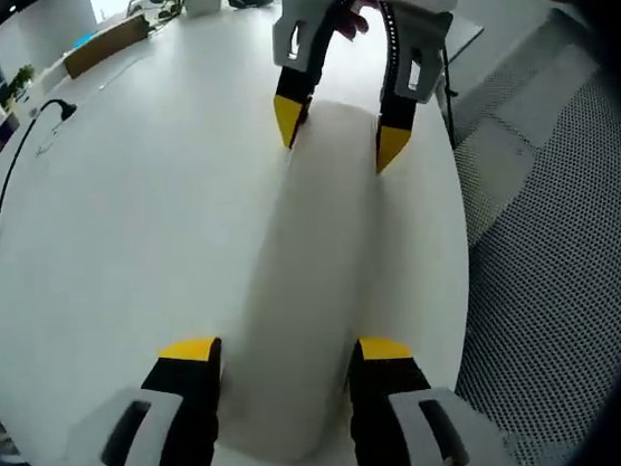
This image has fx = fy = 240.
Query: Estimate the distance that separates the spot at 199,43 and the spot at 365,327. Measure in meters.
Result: As the crow flies, the spot at 199,43 to the spot at 365,327 is 0.537 m.
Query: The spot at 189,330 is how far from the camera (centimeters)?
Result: Along the camera's viewing axis, the spot at 189,330 is 11.7 cm out.
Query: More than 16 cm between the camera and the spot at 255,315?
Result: no
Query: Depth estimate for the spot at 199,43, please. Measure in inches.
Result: Looking through the camera, the spot at 199,43 is about 12.5 in away.
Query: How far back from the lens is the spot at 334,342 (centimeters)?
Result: From the viewpoint of this photo, the spot at 334,342 is 9.3 cm away.
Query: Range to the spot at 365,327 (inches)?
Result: Along the camera's viewing axis, the spot at 365,327 is 5.1 in out.
